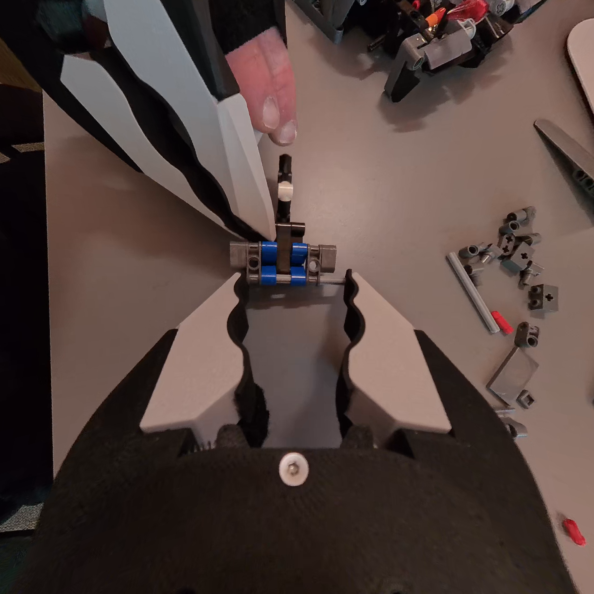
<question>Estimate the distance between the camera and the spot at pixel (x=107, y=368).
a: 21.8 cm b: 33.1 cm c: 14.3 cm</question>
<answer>c</answer>
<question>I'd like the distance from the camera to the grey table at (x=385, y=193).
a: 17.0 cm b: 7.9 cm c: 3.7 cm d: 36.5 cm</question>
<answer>a</answer>
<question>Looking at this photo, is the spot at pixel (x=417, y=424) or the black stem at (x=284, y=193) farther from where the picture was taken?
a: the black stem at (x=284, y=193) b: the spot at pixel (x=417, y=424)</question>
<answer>a</answer>
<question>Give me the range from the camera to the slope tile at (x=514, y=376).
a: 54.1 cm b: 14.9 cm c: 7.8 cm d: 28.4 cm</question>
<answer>b</answer>
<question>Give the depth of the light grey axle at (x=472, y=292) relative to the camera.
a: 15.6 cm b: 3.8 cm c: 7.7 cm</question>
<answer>a</answer>
